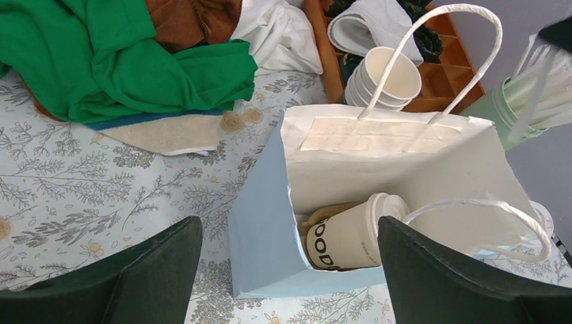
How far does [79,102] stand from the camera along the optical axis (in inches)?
16.64

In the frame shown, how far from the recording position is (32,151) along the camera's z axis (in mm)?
435

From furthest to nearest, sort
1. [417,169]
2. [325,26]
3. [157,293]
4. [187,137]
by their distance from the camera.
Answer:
[325,26] > [187,137] > [417,169] > [157,293]

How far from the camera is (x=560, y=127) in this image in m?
0.65

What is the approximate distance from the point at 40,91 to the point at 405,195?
45.5 centimetres

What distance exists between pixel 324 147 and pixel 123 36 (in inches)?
11.37

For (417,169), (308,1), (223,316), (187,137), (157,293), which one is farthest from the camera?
(308,1)

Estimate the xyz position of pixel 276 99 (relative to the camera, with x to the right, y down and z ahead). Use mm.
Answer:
(-16, -106, 587)

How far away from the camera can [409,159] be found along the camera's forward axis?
35.7 centimetres

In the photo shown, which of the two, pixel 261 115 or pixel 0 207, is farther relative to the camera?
pixel 261 115

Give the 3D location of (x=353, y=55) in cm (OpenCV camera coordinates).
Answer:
(11.9, -18.5, 60.0)

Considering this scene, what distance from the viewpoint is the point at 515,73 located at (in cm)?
54.8

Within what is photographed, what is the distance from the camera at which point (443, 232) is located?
0.36 m

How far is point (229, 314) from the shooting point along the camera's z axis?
1.378ft

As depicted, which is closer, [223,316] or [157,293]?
[157,293]

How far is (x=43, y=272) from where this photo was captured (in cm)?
38.3

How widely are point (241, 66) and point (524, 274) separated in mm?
603

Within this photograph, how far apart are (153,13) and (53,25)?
0.11 meters

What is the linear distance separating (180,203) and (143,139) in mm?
100

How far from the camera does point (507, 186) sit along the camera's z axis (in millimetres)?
295

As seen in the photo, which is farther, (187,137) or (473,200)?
(187,137)

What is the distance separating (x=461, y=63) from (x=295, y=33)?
1.317ft

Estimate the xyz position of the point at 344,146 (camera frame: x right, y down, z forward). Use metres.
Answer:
(0.054, -0.013, 0.311)
